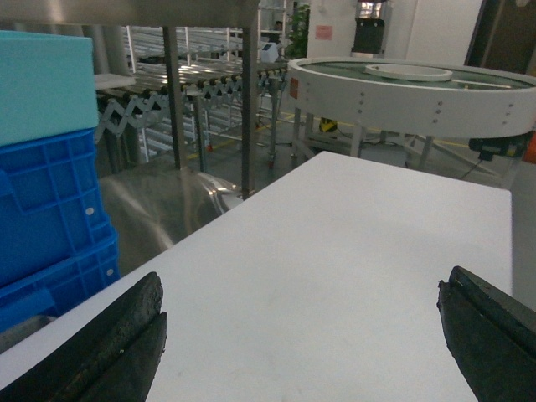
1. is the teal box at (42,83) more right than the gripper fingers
No.
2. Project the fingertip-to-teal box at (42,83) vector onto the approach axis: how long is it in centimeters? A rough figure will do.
Approximately 30 centimeters.
